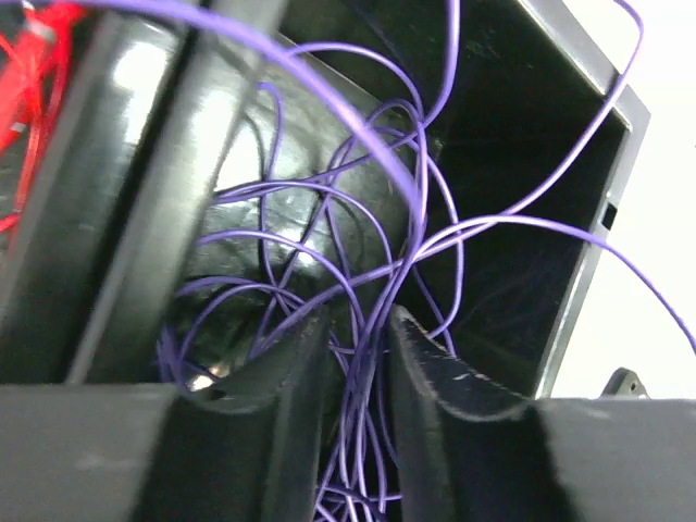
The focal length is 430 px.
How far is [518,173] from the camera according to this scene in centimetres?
14.9

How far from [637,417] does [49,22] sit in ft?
0.463

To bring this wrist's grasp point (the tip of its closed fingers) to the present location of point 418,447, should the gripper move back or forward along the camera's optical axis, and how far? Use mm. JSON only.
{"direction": "back", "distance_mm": 77}

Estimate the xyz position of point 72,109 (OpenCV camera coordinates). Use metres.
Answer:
(-0.035, -0.019, 0.052)

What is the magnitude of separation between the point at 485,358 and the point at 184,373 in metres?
0.100

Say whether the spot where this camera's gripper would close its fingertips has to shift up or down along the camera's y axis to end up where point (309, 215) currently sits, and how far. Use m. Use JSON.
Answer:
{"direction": "up", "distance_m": 0.036}

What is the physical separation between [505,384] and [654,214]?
0.246m

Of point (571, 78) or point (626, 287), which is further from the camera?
point (626, 287)

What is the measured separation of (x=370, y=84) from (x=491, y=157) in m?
0.052

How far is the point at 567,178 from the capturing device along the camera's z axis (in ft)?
0.425

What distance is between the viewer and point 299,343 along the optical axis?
106 millimetres

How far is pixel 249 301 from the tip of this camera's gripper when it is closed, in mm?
38

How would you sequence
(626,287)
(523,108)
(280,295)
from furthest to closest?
(626,287), (280,295), (523,108)

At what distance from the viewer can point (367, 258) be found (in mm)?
171

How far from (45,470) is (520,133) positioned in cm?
15.0

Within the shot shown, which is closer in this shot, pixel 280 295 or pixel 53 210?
pixel 53 210

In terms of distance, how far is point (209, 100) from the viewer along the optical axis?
0.059m

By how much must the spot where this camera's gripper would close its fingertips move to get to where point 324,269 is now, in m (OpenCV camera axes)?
(-0.012, -0.016, 0.014)

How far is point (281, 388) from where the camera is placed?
0.078m

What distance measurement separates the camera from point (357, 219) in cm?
16.6

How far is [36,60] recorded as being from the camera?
0.106m

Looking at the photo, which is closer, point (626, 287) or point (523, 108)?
point (523, 108)

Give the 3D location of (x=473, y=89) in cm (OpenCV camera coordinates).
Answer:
(3.7, -5.3, 13.0)

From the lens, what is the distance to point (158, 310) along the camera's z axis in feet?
0.199

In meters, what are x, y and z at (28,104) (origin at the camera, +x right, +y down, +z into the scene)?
(-0.083, -0.040, 0.107)

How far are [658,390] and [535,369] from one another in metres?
0.309

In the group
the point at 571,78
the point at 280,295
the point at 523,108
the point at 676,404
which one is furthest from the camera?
the point at 280,295
